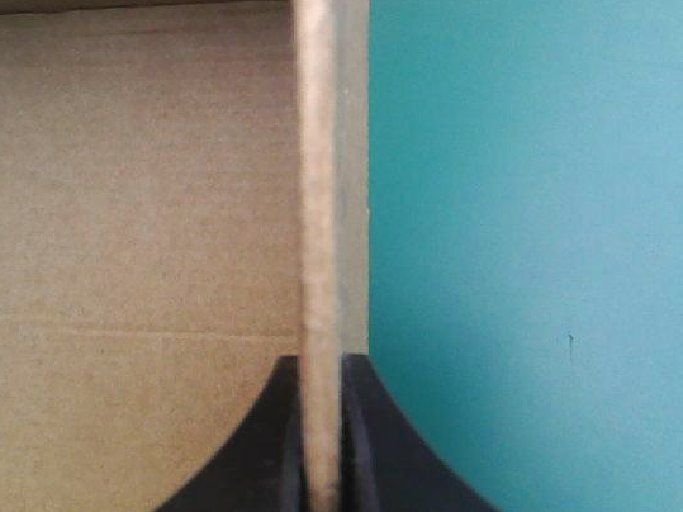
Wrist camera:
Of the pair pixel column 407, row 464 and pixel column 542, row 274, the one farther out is pixel column 542, row 274.
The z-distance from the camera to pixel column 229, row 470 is 7.9 cm.
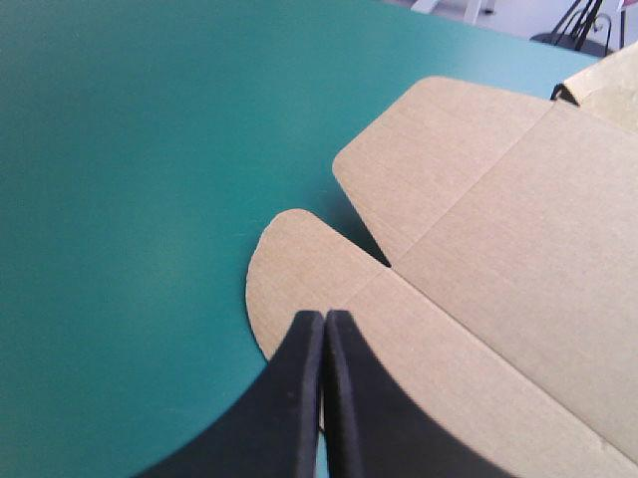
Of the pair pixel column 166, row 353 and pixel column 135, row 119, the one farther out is pixel column 135, row 119.
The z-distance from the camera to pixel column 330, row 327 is 10.7 cm.
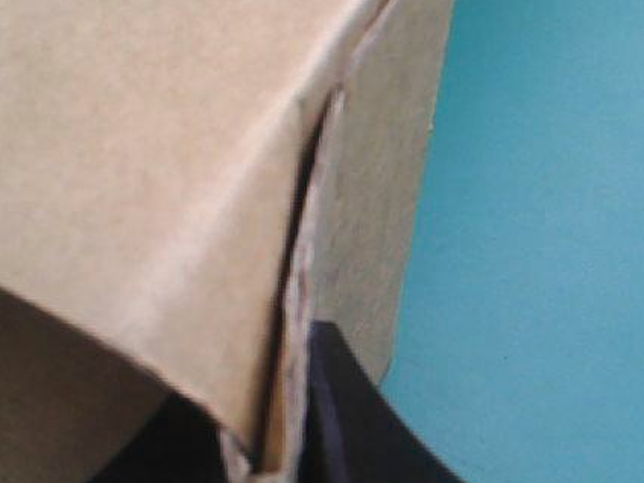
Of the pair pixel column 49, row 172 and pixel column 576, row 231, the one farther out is pixel column 576, row 231.
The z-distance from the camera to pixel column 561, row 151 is 32.2 cm.
